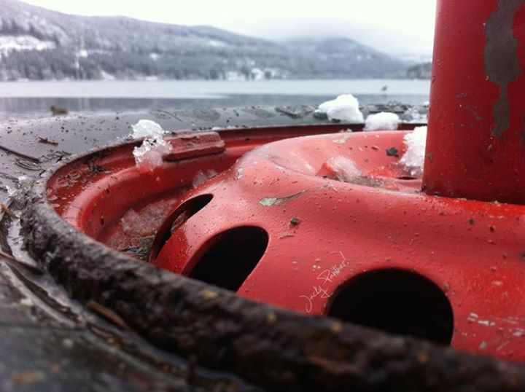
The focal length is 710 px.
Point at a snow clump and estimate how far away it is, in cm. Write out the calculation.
Location: (149, 144)
Opposite edges: (146, 119), (152, 170)
Apparent size = √((152 - 146)² + (170 - 119)²) = 51 px
Actual size ≈ 4.2 cm
Depth = focal length · actual size / apparent size = 710 · 4.2 / 51 = 58.5 cm
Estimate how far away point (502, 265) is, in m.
0.351
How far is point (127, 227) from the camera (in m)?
0.544
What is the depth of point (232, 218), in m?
0.426
